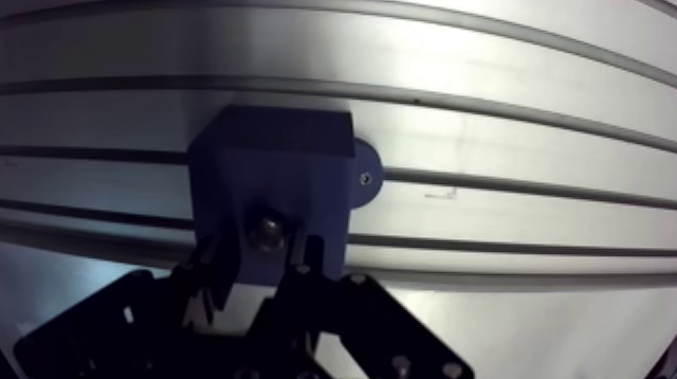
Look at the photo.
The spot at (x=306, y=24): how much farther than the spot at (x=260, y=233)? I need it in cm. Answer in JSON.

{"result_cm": 3.5}

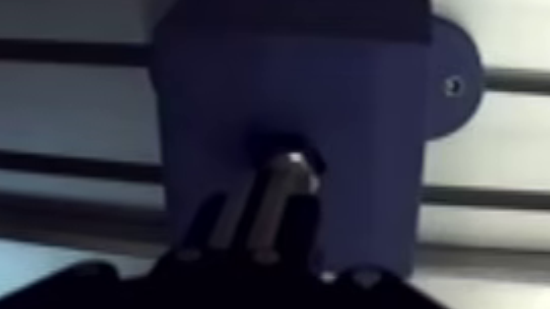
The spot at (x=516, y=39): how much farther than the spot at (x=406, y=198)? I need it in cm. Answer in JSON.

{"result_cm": 4.5}

